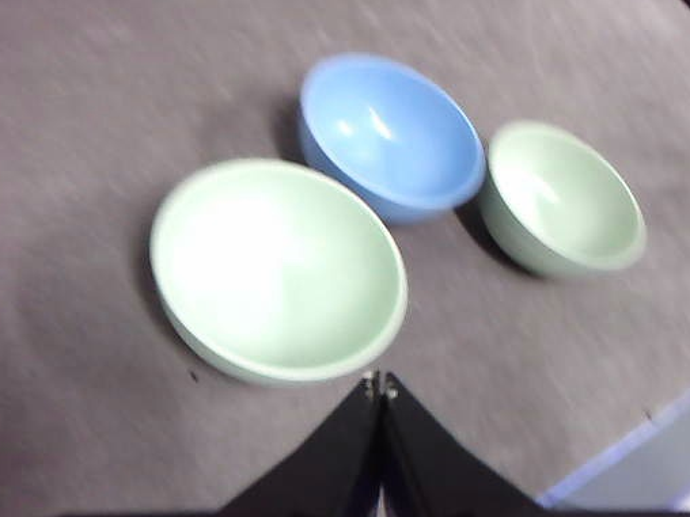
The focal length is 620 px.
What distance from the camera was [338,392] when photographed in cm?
37.1

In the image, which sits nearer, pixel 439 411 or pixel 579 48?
pixel 439 411

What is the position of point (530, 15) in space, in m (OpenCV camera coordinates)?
(0.223, -0.293, 0.740)

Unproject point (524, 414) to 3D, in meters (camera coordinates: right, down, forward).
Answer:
(0.121, 0.105, 0.407)

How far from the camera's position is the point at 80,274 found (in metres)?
0.35

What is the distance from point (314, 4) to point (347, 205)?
28.2cm

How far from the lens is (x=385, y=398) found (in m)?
0.12

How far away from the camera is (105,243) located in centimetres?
37.0

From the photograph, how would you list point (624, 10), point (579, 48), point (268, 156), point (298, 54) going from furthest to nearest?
point (624, 10), point (579, 48), point (298, 54), point (268, 156)

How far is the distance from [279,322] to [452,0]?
1.579ft

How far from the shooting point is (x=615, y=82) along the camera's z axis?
0.73 meters

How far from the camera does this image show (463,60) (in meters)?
0.63

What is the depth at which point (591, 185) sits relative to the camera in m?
0.54

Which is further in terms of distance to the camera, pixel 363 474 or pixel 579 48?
pixel 579 48

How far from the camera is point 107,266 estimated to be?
1.189 feet

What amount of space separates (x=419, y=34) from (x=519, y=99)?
0.12 m

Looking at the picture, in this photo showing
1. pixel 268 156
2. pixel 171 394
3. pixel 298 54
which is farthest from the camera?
pixel 298 54

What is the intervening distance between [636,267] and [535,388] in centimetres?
19.5

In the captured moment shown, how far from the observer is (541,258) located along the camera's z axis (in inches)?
17.88

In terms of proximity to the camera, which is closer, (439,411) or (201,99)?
(439,411)

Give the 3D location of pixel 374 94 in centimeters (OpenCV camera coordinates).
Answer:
(2.3, -12.8, 48.4)

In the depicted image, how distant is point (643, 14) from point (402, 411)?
95.8 centimetres

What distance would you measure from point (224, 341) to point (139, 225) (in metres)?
0.10
